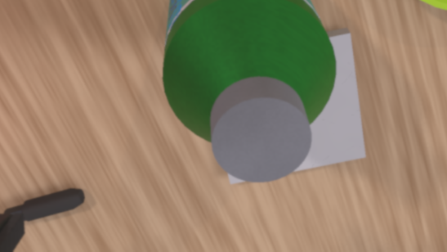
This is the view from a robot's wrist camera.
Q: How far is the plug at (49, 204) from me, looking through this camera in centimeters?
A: 33.8 centimeters.
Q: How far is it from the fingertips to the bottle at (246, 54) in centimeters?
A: 6.6 centimeters.
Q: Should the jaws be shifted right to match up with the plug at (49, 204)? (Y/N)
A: N.
